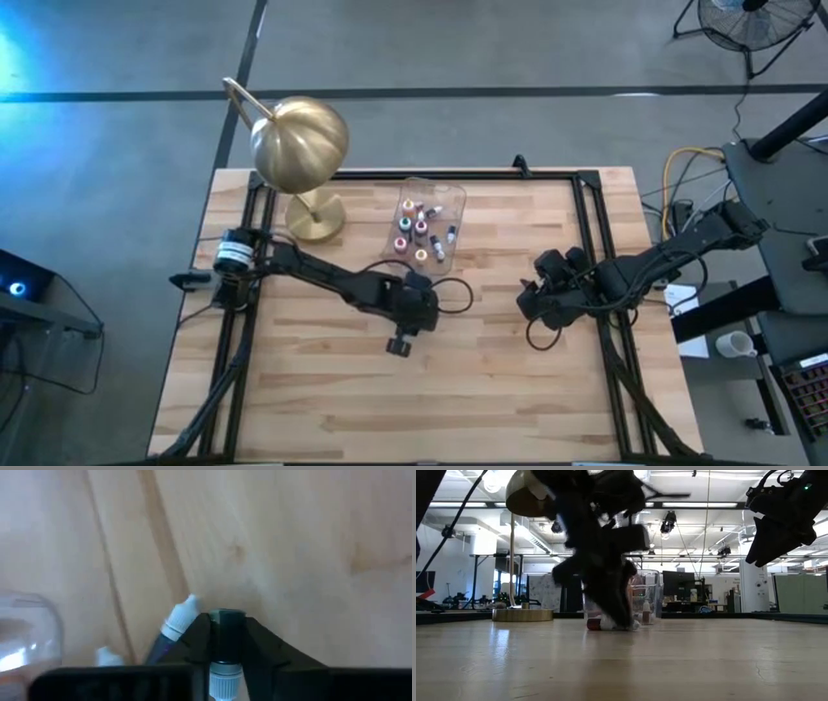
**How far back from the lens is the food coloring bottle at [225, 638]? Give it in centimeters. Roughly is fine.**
Depth: 9 centimetres.

